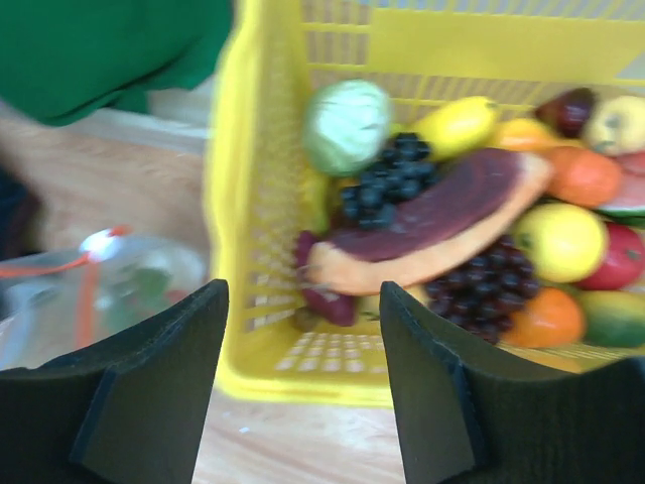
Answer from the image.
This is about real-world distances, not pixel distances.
What distance is there between the point at <327, 292> and the point at <582, 293>? Tell me briefly.
Answer:
Approximately 27.6 cm.
How far apart are the point at <192, 111> and the point at <357, 401> in real space, point to point? Tell me briefly.
Answer:
~42.8 cm
Compute the depth difference, the point at <327, 292> minus the point at <189, 372>. Tell me briefly.
Answer:
By about 25.6 cm.
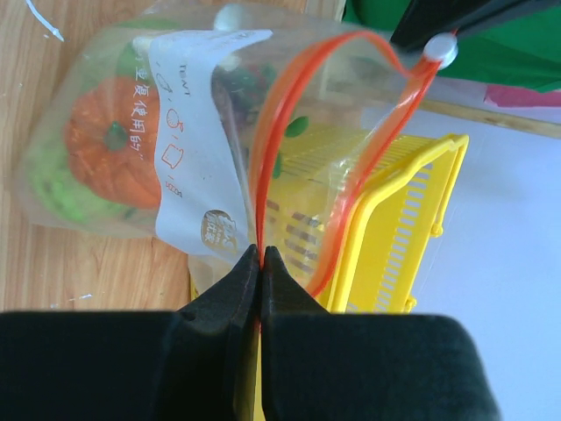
What distance is there between the point at <489, 312> and the point at <499, 147>? Tell me briefly.
Answer:
Approximately 30.4 cm.
How far apart are the point at <538, 258> and the point at <212, 309> in real space, point to point? Tell me briefly.
Answer:
~68.9 cm
Compute the depth difference, the point at <499, 147> minus the point at <212, 309>. Tell me briefly.
Answer:
By about 53.2 cm.
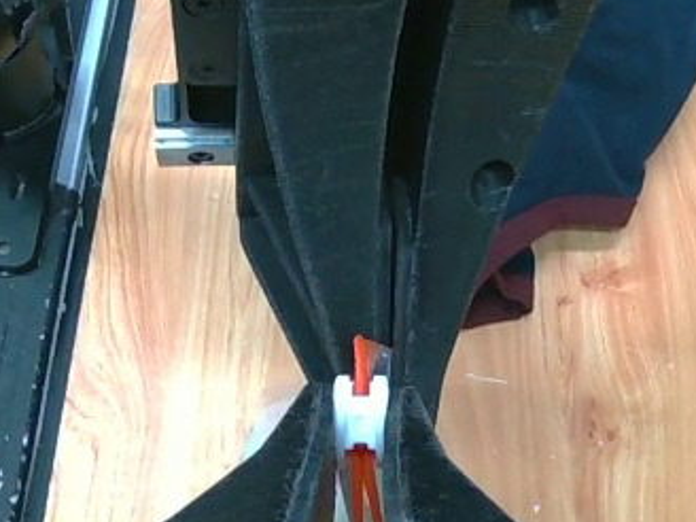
What distance is there between the point at <344, 151> and the point at <474, 105>? Tell me briefly.
Answer:
Approximately 2.1 cm.
How far apart are the point at <143, 24> and the point at <586, 338> in real space, point to point? Tell me briefly.
Answer:
~31.7 cm
Compute the depth difference, the point at <143, 24> minus the point at <431, 238>. Tell me briefly.
Answer:
By about 36.0 cm.
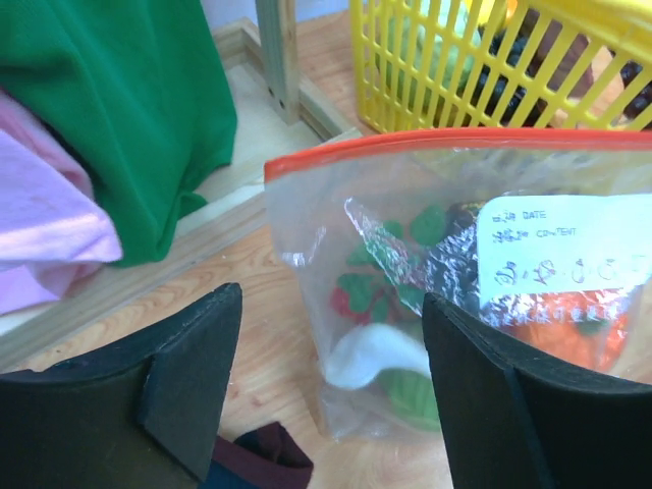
What distance is there between the point at <498, 292> and the point at <101, 310>? Tell me briefly.
Answer:
Approximately 32.2 cm.
How far apart are the point at <627, 231> and the point at <15, 257> in real space, point to point? Tell me briefly.
Answer:
~28.4 cm
Compute the depth difference, the point at <191, 216> minus the point at <627, 231>. Tell me briefly.
Answer:
By about 13.7 cm.
